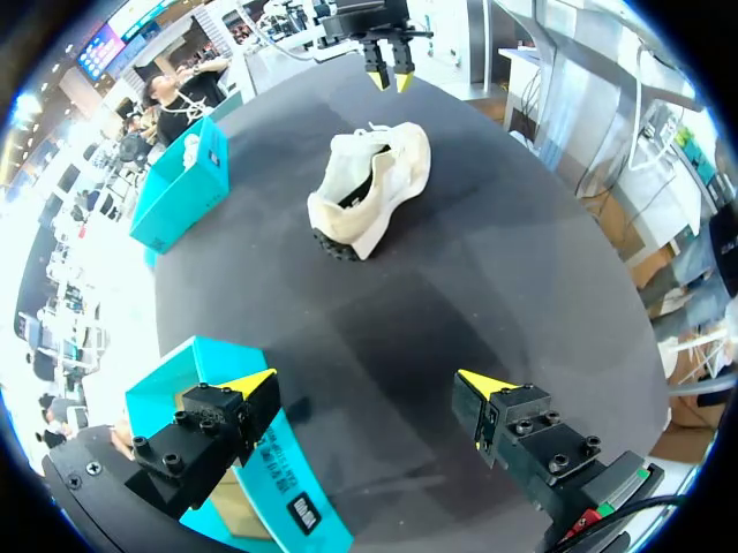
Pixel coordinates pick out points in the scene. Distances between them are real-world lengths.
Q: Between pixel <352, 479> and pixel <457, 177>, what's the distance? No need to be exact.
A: 52 centimeters
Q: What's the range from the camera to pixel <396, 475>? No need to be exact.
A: 26 centimeters
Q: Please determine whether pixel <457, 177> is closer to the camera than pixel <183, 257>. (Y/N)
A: Y
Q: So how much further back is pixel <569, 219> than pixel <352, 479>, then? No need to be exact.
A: 5 centimeters
